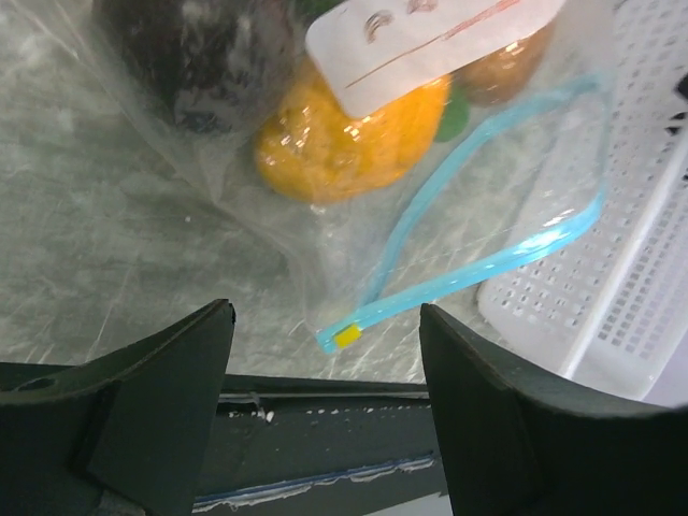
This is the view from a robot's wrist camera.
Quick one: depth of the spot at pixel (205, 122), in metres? About 0.138 m.
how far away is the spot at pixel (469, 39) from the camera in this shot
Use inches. Its depth is about 5.4 in.
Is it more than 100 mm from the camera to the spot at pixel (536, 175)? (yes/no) Yes.
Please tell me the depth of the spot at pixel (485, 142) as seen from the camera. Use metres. Looks like 0.300 m.
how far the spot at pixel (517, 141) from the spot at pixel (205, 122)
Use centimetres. About 26.1 cm.
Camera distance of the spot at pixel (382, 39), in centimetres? Roughly 13.5 cm.
